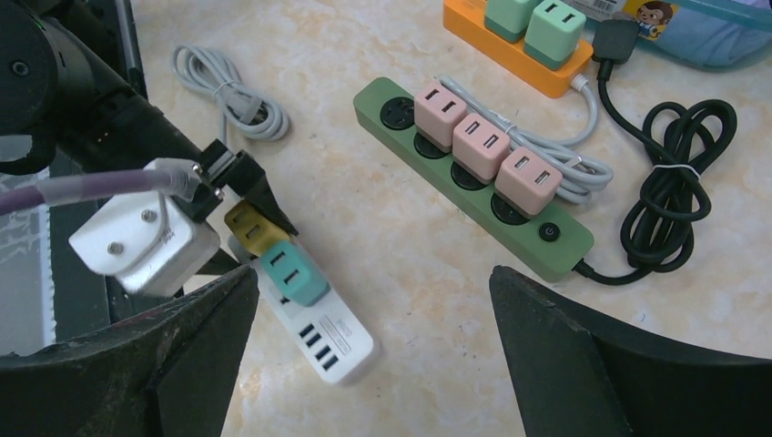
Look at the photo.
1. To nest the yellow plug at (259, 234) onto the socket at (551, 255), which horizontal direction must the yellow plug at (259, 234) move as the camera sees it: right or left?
right
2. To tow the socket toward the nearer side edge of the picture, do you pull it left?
no
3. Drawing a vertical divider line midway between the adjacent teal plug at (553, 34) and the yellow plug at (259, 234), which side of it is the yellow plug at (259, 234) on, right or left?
left
